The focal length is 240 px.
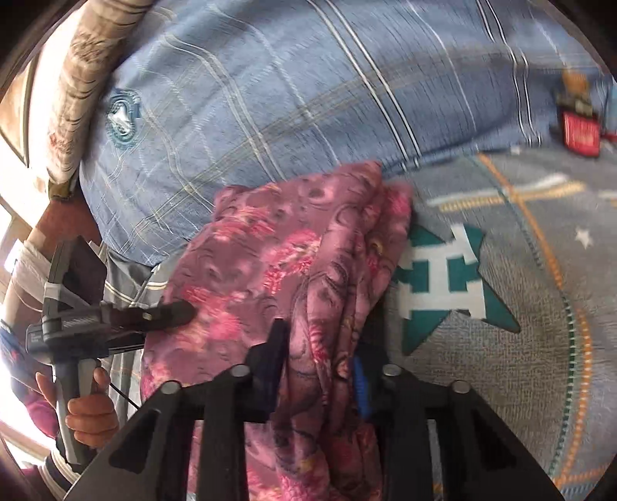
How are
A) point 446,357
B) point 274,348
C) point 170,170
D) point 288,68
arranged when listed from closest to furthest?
point 274,348
point 446,357
point 288,68
point 170,170

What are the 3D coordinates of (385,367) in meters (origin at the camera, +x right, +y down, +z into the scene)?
(0.028, 0.040, 0.081)

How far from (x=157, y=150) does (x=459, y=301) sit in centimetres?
46.0

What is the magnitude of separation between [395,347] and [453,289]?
0.055 meters

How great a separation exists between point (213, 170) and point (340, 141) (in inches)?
7.55

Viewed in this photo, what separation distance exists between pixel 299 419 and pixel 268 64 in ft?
1.009

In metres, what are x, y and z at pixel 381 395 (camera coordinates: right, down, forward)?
(0.024, 0.046, 0.071)

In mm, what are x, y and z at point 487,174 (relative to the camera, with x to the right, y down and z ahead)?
(163, -82, 166)

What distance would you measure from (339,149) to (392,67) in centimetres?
11.4

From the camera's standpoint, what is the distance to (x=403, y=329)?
0.145 metres

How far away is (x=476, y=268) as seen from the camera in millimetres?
135

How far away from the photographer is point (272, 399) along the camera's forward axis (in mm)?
73

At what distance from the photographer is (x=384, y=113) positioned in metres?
0.201

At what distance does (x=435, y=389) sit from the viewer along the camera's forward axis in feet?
0.230

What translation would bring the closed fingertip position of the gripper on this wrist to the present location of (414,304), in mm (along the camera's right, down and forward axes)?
(68, -8, 21)

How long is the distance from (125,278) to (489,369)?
0.820 m

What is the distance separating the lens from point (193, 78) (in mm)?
213

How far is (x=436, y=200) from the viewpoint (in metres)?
0.185

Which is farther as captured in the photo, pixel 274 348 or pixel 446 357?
pixel 446 357

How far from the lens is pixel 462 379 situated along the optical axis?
0.349 ft

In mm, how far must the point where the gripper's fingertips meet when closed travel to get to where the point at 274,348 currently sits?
38

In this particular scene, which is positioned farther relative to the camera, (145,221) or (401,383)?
(145,221)

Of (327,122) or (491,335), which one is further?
(327,122)

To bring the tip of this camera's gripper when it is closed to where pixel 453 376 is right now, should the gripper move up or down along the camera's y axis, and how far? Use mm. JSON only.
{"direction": "down", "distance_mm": 31}

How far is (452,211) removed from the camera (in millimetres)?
170

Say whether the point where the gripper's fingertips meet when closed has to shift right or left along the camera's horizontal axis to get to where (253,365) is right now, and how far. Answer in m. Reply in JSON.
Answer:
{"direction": "left", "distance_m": 0.024}

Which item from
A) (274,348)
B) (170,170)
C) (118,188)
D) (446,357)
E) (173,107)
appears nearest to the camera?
(274,348)
